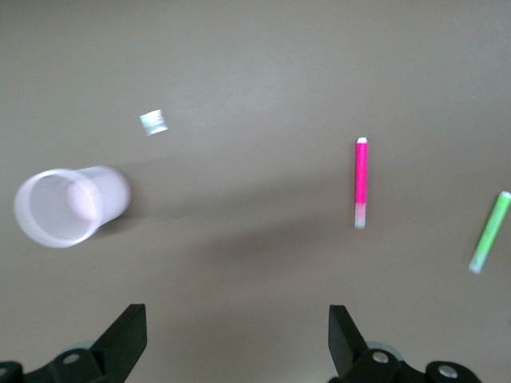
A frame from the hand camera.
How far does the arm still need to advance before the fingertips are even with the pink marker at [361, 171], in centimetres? 29.1 cm
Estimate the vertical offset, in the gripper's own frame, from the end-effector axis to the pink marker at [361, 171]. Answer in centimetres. up by 7.0 cm
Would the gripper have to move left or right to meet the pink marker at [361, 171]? right
